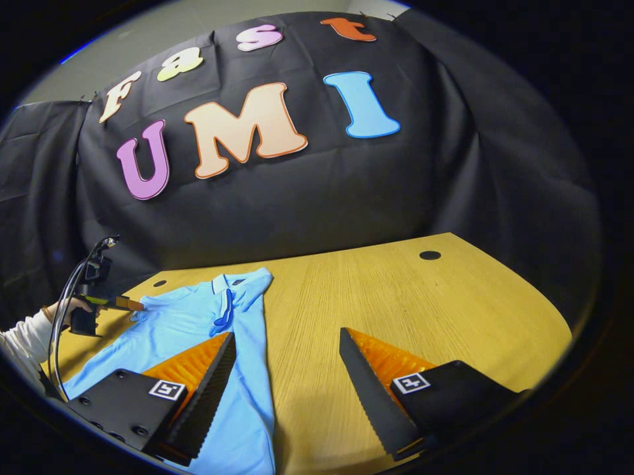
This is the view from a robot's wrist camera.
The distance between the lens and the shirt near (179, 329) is 308 mm.
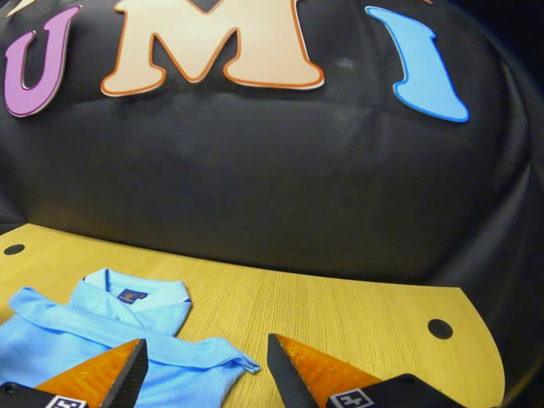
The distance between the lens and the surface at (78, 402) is 39 mm.
